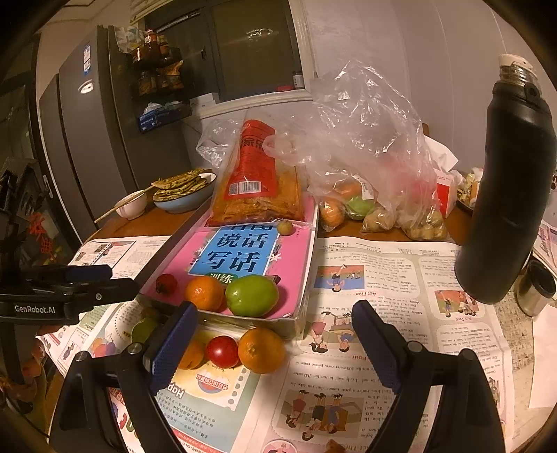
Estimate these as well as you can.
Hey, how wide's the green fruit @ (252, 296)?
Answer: Best guess: 0.051 metres.
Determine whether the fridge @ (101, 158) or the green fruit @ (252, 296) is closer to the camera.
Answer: The nearer one is the green fruit.
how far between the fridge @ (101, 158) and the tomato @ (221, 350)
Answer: I get 1.105 metres.
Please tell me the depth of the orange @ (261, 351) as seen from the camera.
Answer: Approximately 0.158 metres.
